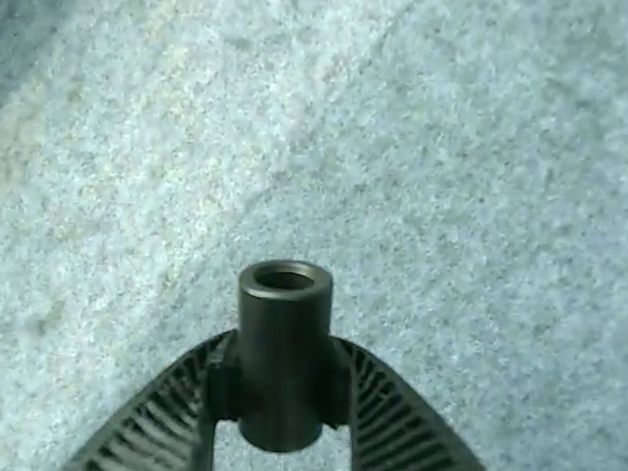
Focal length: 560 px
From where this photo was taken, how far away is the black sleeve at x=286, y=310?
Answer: ~10.5 centimetres
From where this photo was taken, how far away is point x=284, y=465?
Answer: ~17.0 centimetres
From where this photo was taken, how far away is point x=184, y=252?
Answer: ~19.8 centimetres
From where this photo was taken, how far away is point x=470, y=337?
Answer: ~16.0 centimetres
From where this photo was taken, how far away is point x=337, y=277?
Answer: ~17.7 centimetres
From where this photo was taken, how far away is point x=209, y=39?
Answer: ~21.6 centimetres
